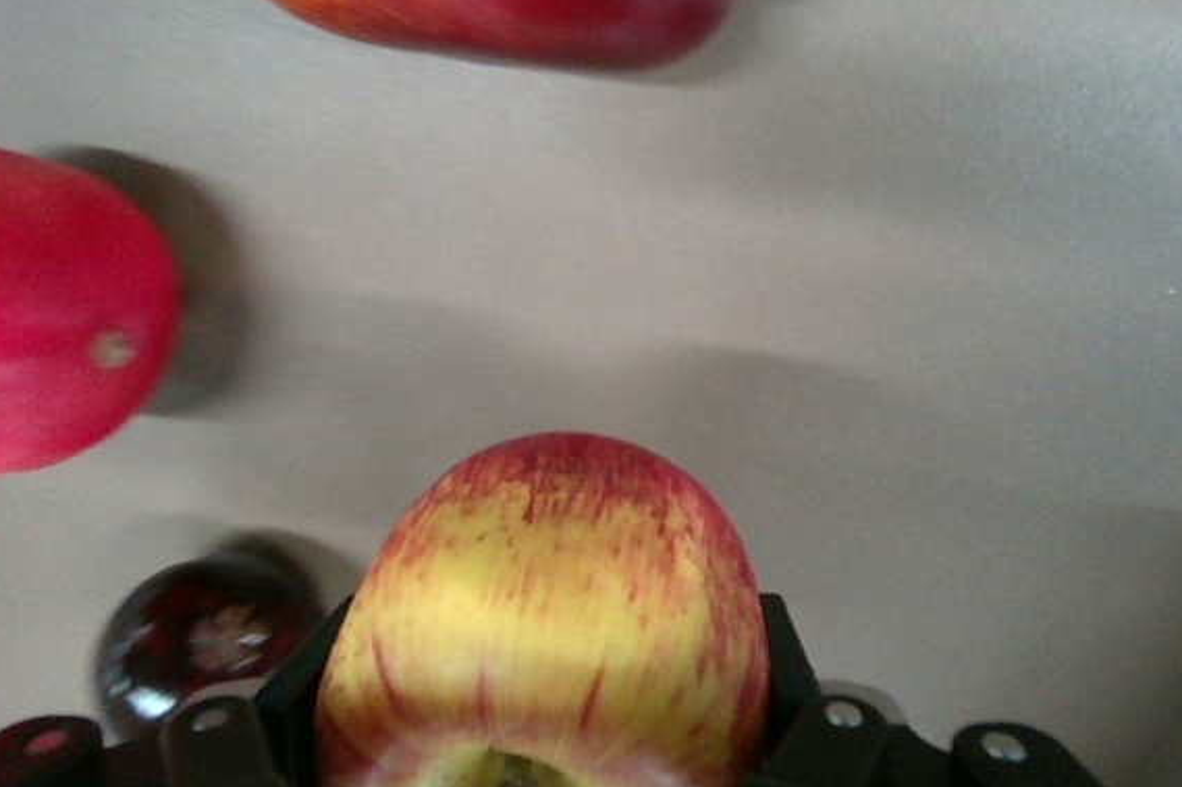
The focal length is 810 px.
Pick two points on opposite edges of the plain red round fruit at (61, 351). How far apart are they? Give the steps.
Real size ≈ 6.8 cm
Endpoints: (61, 165), (61, 459)
Apparent size = 459 - 165 = 294 px
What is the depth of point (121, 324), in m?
0.180
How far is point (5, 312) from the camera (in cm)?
16.3
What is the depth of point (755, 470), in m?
0.225
